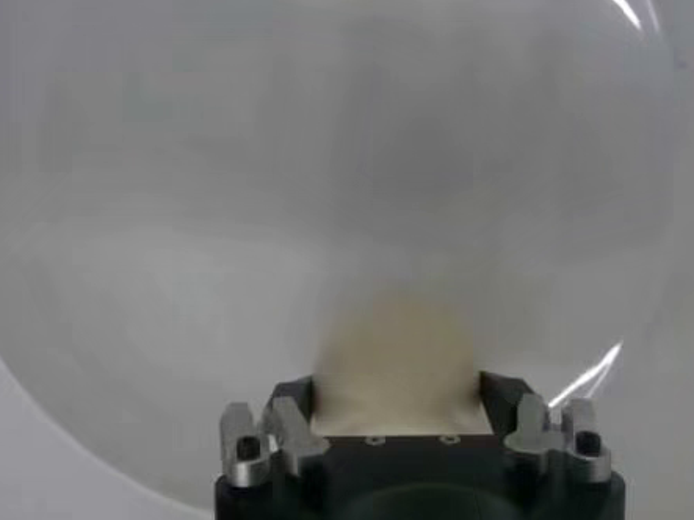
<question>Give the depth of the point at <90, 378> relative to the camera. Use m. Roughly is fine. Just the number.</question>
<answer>0.23</answer>
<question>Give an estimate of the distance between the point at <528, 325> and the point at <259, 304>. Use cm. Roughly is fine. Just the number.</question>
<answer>13</answer>
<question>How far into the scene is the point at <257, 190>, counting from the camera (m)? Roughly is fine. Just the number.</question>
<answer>0.23</answer>
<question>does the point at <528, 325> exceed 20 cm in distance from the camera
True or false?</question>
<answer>true</answer>
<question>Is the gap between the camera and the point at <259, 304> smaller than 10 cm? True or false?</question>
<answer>false</answer>
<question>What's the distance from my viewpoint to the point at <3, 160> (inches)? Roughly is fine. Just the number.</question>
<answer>9</answer>
